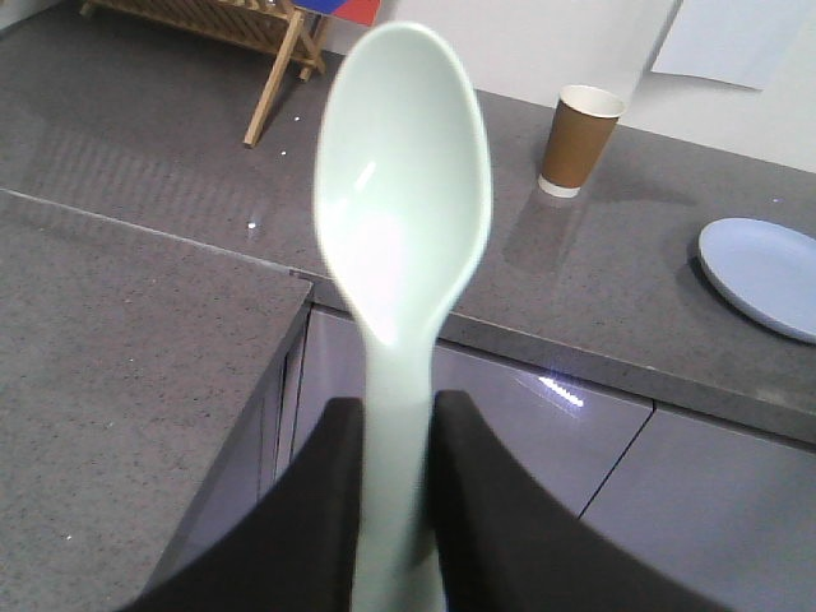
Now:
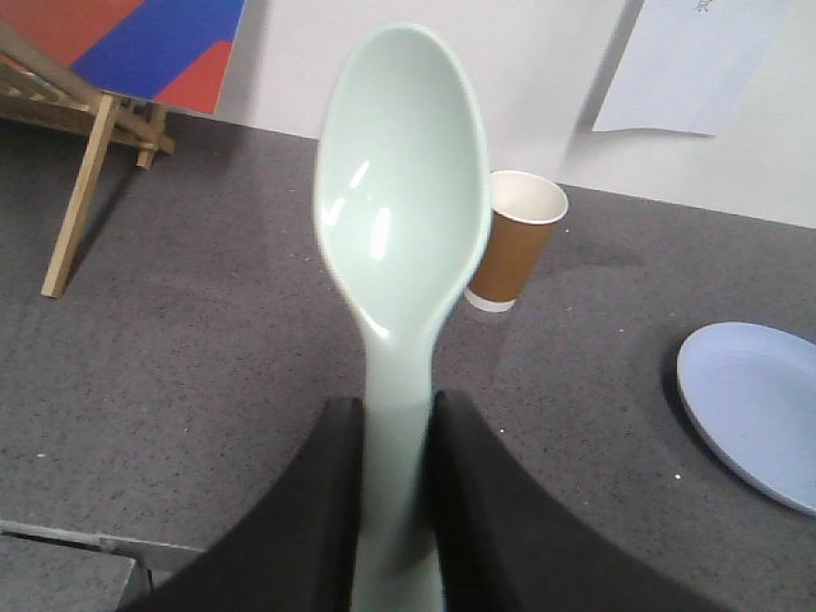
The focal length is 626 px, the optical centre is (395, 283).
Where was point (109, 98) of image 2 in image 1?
[298, 13]
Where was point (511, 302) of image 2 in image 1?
[575, 190]
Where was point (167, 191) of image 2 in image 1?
[320, 96]
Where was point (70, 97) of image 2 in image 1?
[277, 7]
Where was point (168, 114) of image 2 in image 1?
[319, 48]
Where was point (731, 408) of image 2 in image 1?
[737, 273]
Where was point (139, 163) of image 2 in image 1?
[301, 76]
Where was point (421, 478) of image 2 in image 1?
moved
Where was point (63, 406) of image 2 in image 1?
[261, 203]
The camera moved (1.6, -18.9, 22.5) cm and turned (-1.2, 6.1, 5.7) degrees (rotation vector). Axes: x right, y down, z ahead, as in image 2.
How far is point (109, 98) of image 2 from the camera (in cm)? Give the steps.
Match in image 1: (298, 13)
Lens distortion: small
Corrected for the turn = (298, 13) rotated by (1.2, -6.1, -5.7) degrees = (199, 5)
Disparity in y = 5 − 98 = -93 px
Pixels from centre = 5 − 283 = -278 px
Depth = (focal length × move down − pixels from centre × move ahead) / disparity = (626 × (-18.9) − (-278) × 22.5) / (-93) = (-11831.4 − (-6255)) / (-93) = -5576.4 / (-93) = 60.0 cm
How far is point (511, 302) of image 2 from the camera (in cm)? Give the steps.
Match in image 1: (575, 190)
Lens distortion: small
Corrected for the turn = (575, 190) rotated by (1.2, -6.1, -5.7) degrees = (495, 165)
Disparity in y = 165 − 302 = -137 px
Pixels from centre = 165 − 283 = -118 px
Depth = (focal length × move down − pixels from centre × move ahead) / disparity = (626 × (-18.9) − (-118) × 22.5) / (-137) = (-11831.4 − (-2655)) / (-137) = -9176.4 / (-137) = 67.0 cm
